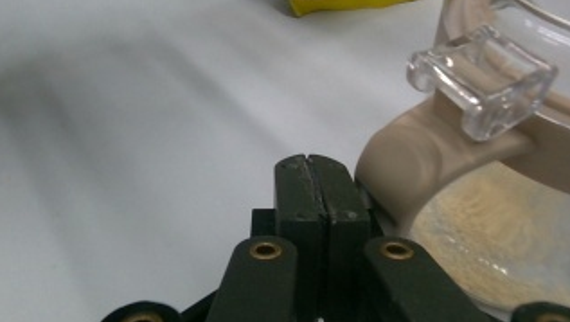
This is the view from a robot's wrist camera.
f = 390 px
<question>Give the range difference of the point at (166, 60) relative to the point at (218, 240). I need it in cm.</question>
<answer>8.0 cm</answer>
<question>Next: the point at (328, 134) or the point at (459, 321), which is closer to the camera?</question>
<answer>The point at (459, 321)</answer>
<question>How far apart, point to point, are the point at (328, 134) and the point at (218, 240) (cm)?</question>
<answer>7.5 cm</answer>
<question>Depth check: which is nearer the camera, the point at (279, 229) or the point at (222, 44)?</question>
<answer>The point at (279, 229)</answer>
